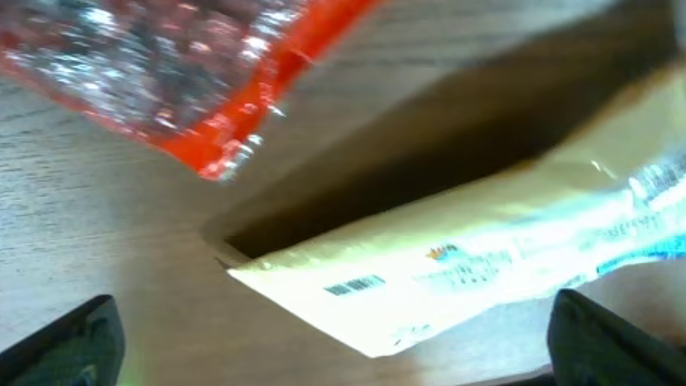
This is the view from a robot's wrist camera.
Tell me the sideways distance I'd have to cover to line up with the crinkled red packet. [centimeters]
Answer: 6.0 cm left or so.
How far does the TCP still need to travel forward to reach the level of the crinkled red packet? [centimeters]
Answer: 3.9 cm or so.
